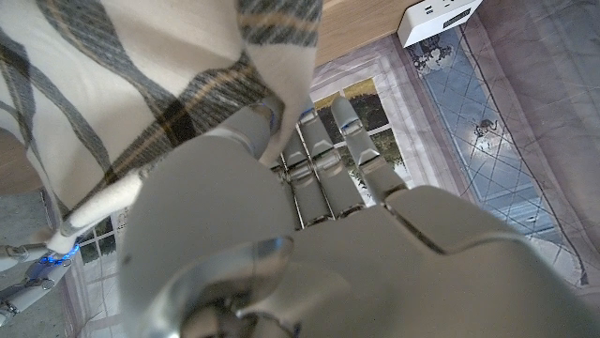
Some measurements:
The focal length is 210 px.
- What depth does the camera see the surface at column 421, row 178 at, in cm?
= 47.2
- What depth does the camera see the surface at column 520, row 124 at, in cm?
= 44.4
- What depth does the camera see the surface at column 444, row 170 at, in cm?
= 46.3
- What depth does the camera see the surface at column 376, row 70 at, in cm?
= 52.5
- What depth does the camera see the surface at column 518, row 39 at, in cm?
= 44.5
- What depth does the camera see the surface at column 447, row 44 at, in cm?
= 49.6
